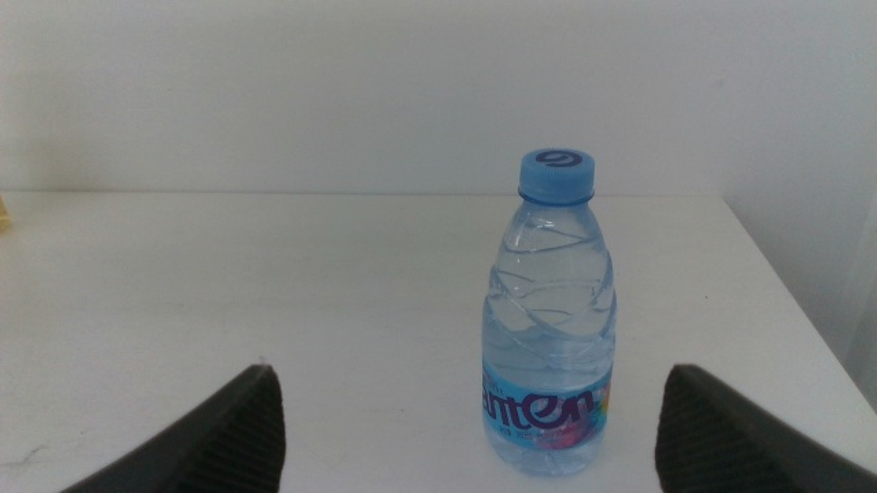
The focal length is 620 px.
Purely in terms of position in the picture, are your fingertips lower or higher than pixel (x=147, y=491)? Higher
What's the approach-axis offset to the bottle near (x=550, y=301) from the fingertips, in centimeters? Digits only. 13.9
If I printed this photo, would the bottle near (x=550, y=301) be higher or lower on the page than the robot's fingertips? Higher
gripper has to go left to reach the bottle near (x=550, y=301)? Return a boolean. False
